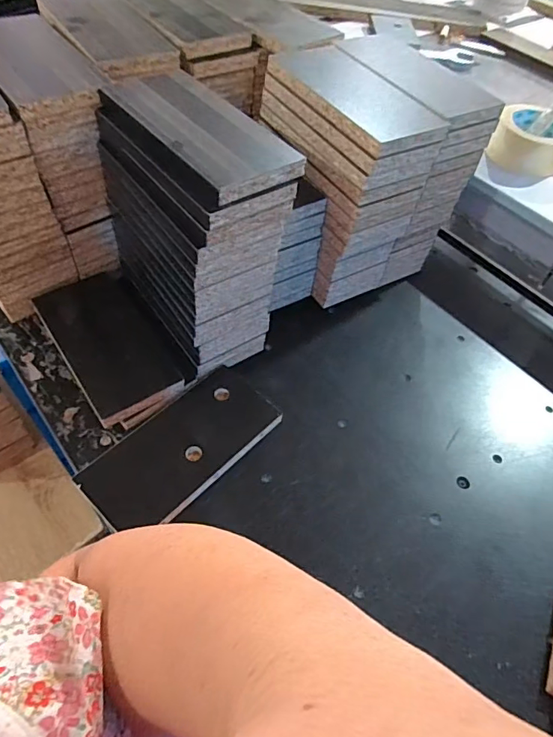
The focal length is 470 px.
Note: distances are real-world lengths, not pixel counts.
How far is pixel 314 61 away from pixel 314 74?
0.096ft

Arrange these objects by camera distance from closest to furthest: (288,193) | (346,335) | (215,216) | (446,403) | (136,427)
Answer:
(215,216)
(288,193)
(136,427)
(446,403)
(346,335)

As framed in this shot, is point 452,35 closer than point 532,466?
No

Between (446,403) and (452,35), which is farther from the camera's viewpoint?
(452,35)

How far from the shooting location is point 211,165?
14.65 inches

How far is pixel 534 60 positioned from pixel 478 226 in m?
0.503

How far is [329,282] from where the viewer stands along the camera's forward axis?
1.812 feet

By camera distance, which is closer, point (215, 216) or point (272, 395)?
point (215, 216)

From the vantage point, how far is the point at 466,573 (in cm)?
42.7

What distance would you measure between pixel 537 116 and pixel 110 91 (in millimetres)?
568

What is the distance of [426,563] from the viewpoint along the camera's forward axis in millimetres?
428

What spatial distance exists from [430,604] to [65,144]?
54.6 centimetres

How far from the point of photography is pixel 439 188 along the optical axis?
529 mm

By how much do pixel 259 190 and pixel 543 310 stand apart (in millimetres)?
457

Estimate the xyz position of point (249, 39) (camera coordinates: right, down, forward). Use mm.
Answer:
(-32, -387, 556)

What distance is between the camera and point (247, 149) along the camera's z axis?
0.392 m

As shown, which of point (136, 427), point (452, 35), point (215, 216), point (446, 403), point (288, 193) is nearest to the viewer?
point (215, 216)

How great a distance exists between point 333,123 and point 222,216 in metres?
0.178

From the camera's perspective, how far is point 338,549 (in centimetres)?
42.9

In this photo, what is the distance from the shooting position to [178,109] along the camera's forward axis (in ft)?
1.385

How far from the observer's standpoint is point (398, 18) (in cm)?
91.5

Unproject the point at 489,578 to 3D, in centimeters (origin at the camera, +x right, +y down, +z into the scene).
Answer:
(19.3, 19.0, 42.7)

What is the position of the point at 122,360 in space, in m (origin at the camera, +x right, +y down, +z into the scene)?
(-0.165, -0.008, 0.505)
